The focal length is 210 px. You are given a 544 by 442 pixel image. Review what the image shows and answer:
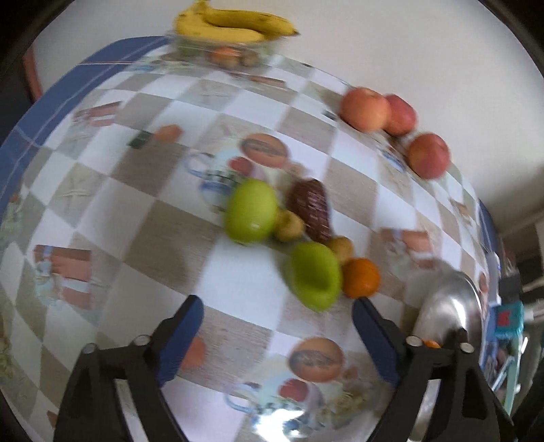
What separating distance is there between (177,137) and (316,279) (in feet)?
0.612

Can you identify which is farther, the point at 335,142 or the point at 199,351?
the point at 335,142

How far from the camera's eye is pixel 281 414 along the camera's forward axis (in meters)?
0.125

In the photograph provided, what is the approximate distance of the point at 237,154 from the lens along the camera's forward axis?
18.8 cm

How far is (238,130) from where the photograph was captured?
0.197 meters

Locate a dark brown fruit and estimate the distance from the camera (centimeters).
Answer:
(311, 205), 16.3 centimeters

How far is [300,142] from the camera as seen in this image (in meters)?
0.210

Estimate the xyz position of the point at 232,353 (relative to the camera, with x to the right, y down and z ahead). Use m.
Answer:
(-0.032, 0.084, 0.135)

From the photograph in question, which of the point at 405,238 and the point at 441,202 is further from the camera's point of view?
the point at 441,202

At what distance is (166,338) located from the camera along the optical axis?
61mm

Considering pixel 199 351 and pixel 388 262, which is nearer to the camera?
pixel 199 351

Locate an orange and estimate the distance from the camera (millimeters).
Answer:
[361,277], 153 millimeters

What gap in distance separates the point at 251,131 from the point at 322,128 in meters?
0.091

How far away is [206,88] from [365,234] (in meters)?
0.262

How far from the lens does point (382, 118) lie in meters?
0.221

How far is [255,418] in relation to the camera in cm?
11.9

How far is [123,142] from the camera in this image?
16.0 cm

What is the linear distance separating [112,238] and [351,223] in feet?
0.719

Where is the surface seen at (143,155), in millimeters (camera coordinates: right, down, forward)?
(-129, -82, 163)
